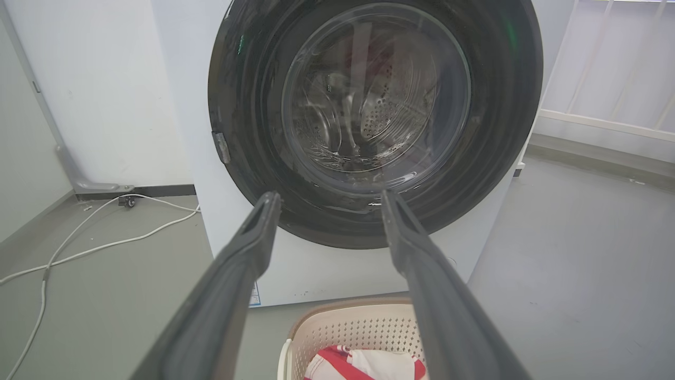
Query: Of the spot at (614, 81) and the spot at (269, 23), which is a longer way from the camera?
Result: The spot at (614, 81)
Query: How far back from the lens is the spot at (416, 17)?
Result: 35.6 centimeters
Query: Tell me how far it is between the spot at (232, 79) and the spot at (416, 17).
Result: 26.8 centimeters
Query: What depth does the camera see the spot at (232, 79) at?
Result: 34.4 centimeters
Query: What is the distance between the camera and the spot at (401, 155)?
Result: 50.0 centimeters
